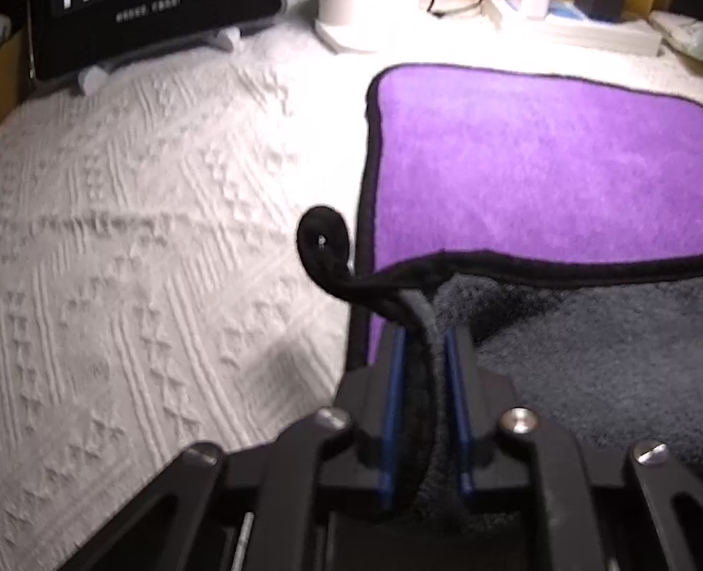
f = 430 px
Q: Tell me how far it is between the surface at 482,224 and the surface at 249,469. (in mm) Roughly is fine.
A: 160 millimetres.
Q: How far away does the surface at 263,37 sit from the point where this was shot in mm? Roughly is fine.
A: 330 millimetres.
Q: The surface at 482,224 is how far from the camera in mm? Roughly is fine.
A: 196 millimetres.
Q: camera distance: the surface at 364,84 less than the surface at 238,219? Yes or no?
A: No.
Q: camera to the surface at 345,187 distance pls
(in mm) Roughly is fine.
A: 219 millimetres.
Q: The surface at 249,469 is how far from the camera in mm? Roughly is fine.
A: 75 millimetres.
